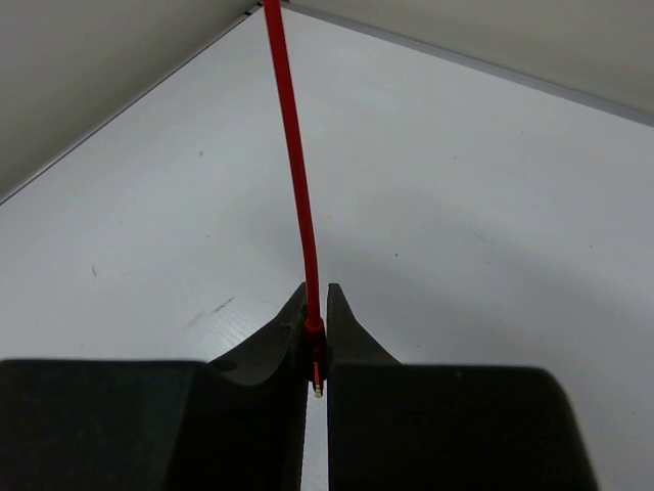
Query: How far apart, point to point, are the surface at [313, 14] and the surface at [466, 63], in cm? Format: JSON
Result: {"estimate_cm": 25.3}
Query: whats closer to the camera the surface at [216, 302] or the surface at [110, 177]
Format: JSON
Result: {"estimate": "surface at [216, 302]"}
Query: Give me the depth of the surface at [39, 338]. (Unit: cm) Format: JSON
Result: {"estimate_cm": 36.4}
Query: depth of the surface at [313, 14]
(Unit: cm) Format: JSON
Result: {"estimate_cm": 59.9}
Query: How far into the scene is the surface at [515, 331], counting from the camera, in cm? Format: JSON
Result: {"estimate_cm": 31.6}
Query: I need the actual distance from the surface at [515, 331] to the surface at [535, 240], not the on-screen one. (Unit: cm) Format: JSON
Result: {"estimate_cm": 9.0}
Query: I need to know: is the surface at [535, 240] nearer the camera than the surface at [466, 63] is? Format: JSON
Result: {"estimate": true}
